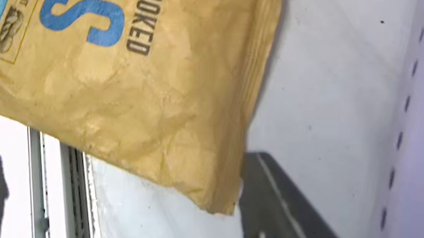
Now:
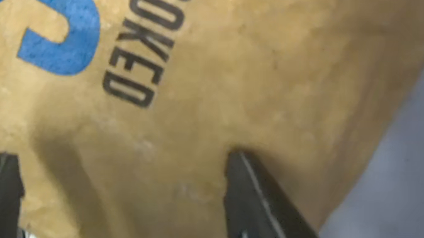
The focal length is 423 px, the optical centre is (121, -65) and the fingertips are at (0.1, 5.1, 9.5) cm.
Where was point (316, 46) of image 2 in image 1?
[217, 15]
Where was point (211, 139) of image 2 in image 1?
[177, 66]
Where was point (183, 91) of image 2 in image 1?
[163, 43]
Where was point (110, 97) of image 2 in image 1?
[130, 52]
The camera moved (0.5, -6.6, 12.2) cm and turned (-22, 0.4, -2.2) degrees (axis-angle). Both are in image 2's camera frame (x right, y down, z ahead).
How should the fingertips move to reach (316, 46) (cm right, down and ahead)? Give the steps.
Same point in image 1: (217, 15)
Lens distortion: small
Without the rotation = (217, 15) rotated by (22, -0.4, 2.2) degrees = (214, -146)
Shift in y = -146 − 46 = -192 px
Pixels from centre = -146 − (-65) = -81 px
Depth = (focal length × move down − pixels from centre × move ahead) / shift = (423 × (-6.6) − (-81) × 12.2) / (-192) = (-2791.8 − (-988.2)) / (-192) = -1803.6 / (-192) = 9.4 cm
Right of the camera ≈ 4.3 cm
Down from the camera ≈ 2.3 cm
From the fingertips = (right, down, depth) − fingertips = (4.3, 2.3, 9.4) − (0.1, 5.1, 9.5) = (4.2, -2.8, -0.1) cm
Would closing now pinch that exact spot? no
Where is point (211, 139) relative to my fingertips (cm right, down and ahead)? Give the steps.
Same point in image 1: (177, 66)
Lens distortion: small
Without the rotation = (177, 66) rotated by (22, -0.4, 2.2) degrees = (170, -99)
Shift in y = -99 − 139 = -238 px
Pixels from centre = -99 − (-65) = -34 px
Depth = (focal length × move down − pixels from centre × move ahead) / shift = (423 × (-6.6) − (-34) × 12.2) / (-238) = (-2791.8 − (-414.8)) / (-238) = -2377 / (-238) = 10.0 cm
Right of the camera ≈ 2.1 cm
Down from the camera ≈ 4.5 cm
From the fingertips = (right, down, depth) − fingertips = (2.1, 4.5, 10.0) − (0.1, 5.1, 9.5) = (2.0, -0.6, 0.5) cm
Would closing now pinch that exact spot? maybe
